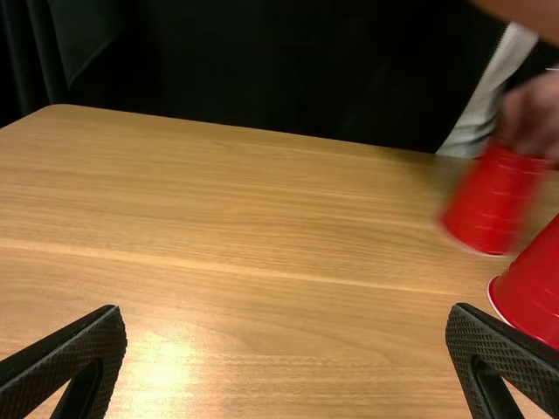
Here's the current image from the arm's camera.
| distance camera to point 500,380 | 66 millimetres |
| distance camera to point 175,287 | 283 millimetres |
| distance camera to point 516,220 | 360 millimetres |
